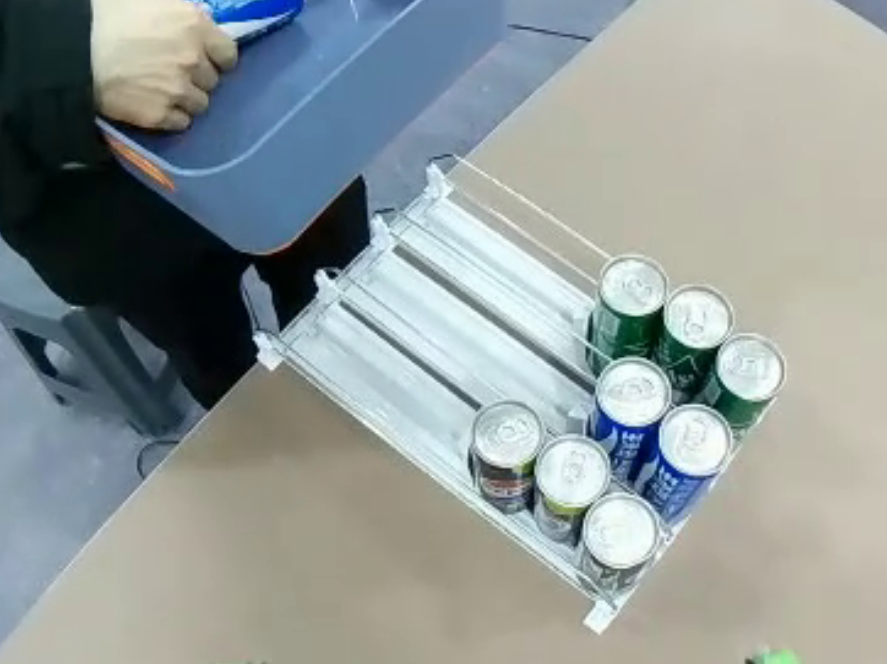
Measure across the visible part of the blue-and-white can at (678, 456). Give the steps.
Actual span ≈ 4.7 cm
Endpoints: (657, 440), (711, 482)
Span in the image = √((711 − 657)² + (482 − 440)²) = 68 px
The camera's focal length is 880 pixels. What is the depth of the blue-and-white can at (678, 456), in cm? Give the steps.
Depth = focal length × actual span / span in the image = 880 × 4.7 / 68 = 60.8 cm
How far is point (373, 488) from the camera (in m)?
0.721
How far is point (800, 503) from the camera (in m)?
0.719
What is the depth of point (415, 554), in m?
0.701
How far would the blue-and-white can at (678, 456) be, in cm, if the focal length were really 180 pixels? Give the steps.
Depth = focal length × actual span / span in the image = 180 × 4.7 / 68 = 12.4 cm
